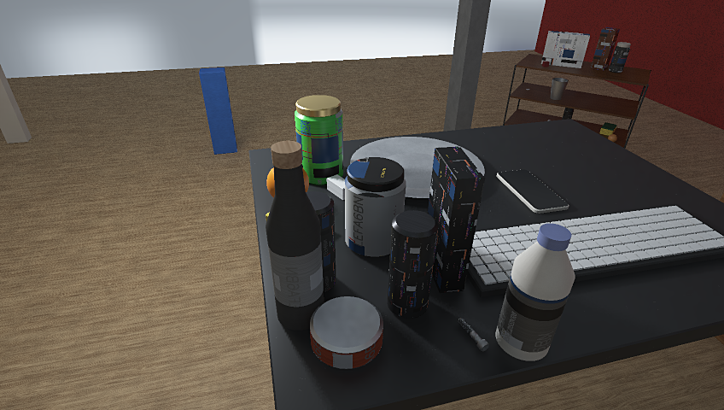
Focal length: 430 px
**Question:** From the camera's point of view, is the phone at (532,191) more than 0.34 metres away? True or false?
**Answer:** true

**Question:** Find the distance between point (455,136) and point (292,163). Answer in metres.
**Answer:** 0.688

**Question:** From the camera, how far is point (330,118), in metres?
**Answer:** 0.759

